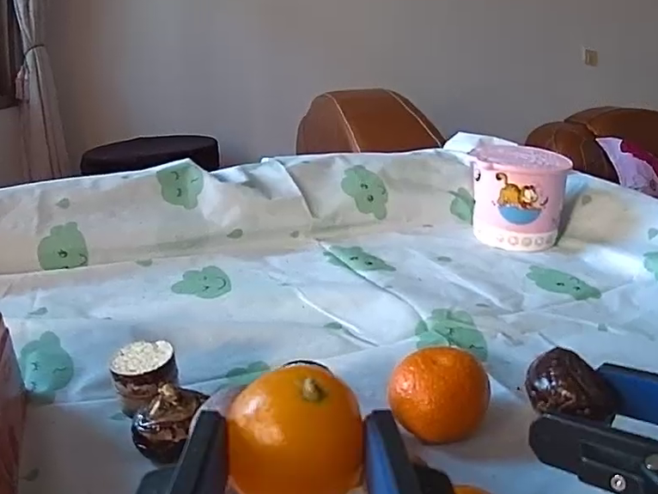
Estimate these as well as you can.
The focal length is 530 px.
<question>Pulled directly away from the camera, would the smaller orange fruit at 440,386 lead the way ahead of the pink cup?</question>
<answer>No.</answer>
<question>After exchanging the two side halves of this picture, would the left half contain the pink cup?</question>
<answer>Yes.</answer>
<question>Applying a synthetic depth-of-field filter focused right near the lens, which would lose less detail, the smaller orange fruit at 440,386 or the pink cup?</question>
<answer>The smaller orange fruit.</answer>
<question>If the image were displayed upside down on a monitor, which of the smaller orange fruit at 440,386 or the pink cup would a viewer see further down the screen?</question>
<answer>The pink cup.</answer>
